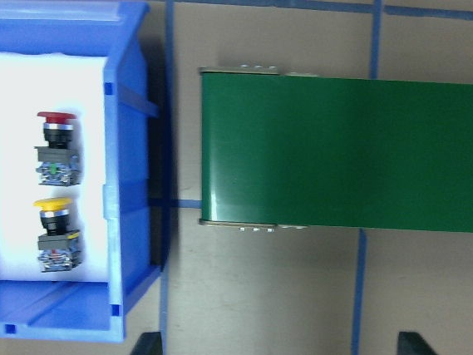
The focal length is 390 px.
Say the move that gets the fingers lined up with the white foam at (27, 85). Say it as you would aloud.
left: twenty-seven centimetres, up: sixteen centimetres
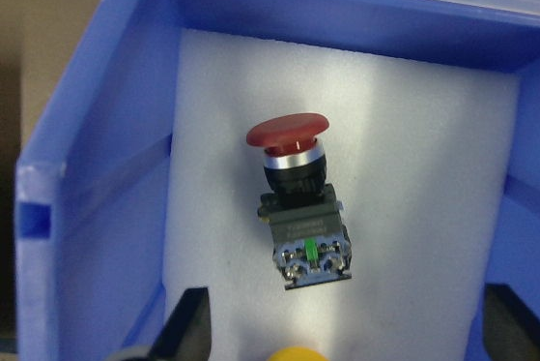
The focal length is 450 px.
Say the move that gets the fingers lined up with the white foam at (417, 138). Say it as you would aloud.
right: four centimetres, up: five centimetres
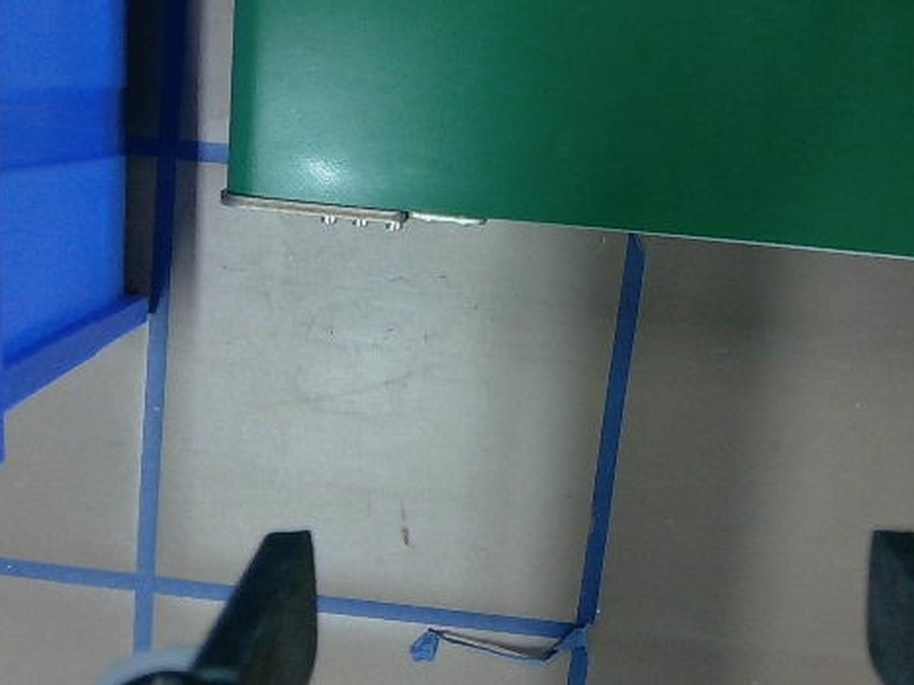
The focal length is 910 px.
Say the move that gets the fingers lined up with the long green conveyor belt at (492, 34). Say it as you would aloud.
left: three centimetres, up: eleven centimetres
